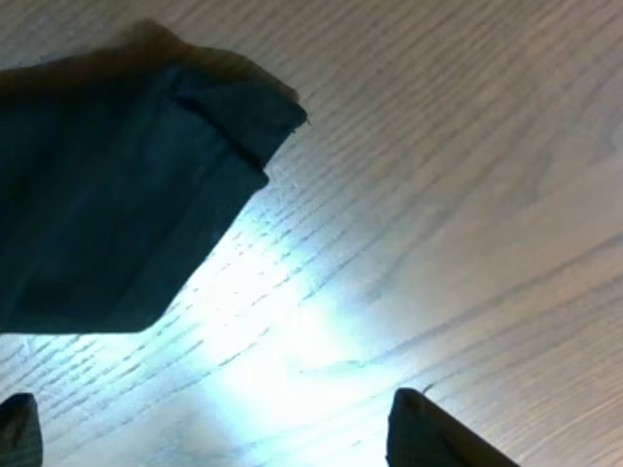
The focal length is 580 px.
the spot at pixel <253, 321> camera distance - 0.242 metres.
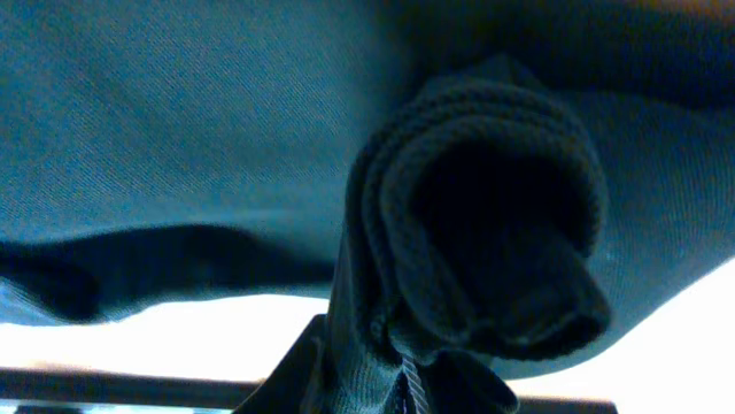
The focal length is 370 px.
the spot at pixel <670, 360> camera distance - 0.243 metres.
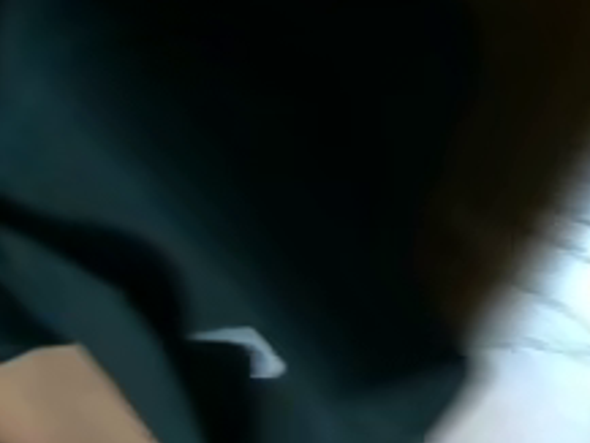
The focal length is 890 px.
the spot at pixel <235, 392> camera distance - 0.200 metres.
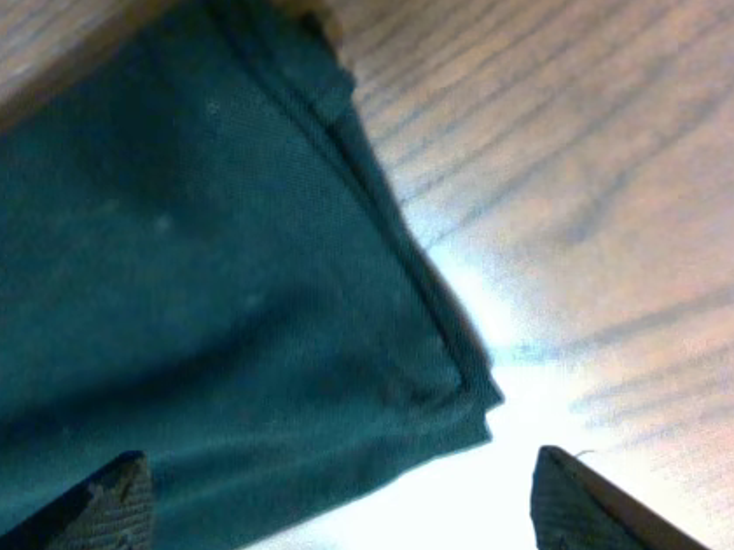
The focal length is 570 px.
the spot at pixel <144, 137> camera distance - 0.131 metres.
